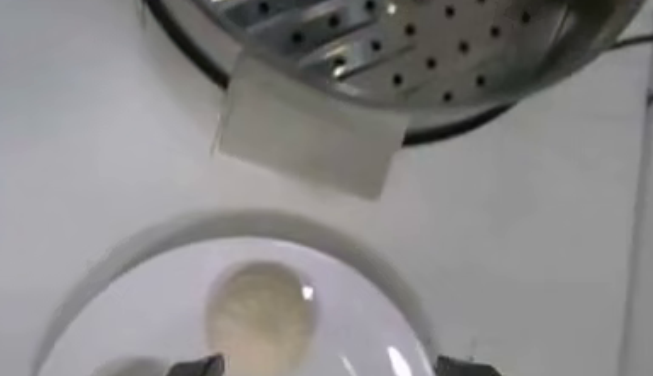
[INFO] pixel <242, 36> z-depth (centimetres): 24.4
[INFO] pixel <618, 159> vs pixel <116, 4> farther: pixel <618, 159>
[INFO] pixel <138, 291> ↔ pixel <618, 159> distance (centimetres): 44.0
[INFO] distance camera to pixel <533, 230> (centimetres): 50.3
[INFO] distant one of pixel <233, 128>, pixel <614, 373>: pixel <614, 373>
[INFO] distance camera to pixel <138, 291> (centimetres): 39.4
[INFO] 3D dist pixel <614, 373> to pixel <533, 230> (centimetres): 14.8
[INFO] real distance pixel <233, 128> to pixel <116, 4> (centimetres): 25.7
